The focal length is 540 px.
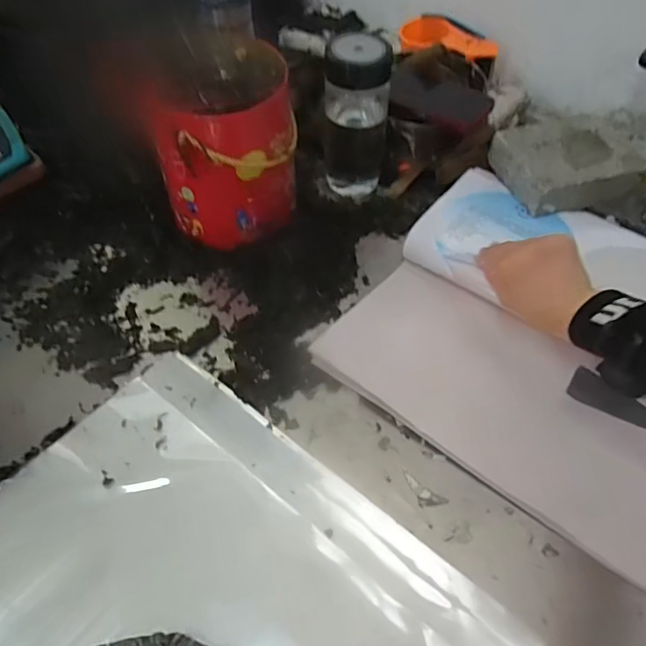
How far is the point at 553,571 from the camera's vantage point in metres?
0.441

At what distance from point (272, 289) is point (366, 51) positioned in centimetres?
28.1

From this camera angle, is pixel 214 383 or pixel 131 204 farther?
pixel 131 204

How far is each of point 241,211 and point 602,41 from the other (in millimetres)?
562

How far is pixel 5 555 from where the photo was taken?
0.431 metres

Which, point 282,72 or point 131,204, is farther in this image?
point 131,204

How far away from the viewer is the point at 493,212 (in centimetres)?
63.5

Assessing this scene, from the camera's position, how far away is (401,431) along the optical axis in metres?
0.516

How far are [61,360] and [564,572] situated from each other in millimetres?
528

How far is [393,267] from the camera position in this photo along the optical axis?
0.654 meters

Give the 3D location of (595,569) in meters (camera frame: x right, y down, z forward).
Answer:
(0.229, 0.207, 0.440)

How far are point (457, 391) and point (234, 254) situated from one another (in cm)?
31.2

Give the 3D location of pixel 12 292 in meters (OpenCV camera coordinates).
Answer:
(-0.359, -0.034, 0.625)

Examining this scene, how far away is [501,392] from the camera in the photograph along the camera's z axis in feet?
1.742

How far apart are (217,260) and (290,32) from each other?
502 mm

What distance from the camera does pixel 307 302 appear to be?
617 millimetres

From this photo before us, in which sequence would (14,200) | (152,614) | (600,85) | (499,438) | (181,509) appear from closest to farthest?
(152,614), (181,509), (499,438), (14,200), (600,85)

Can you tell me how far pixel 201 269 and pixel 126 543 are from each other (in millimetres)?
328

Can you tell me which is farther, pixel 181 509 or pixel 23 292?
pixel 23 292

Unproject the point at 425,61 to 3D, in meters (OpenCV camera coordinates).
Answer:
(0.140, -0.356, 0.743)

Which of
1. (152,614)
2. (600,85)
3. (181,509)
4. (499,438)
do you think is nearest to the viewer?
(152,614)

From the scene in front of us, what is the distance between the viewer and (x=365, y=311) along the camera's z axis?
0.610m

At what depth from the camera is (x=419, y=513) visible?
47.0 centimetres
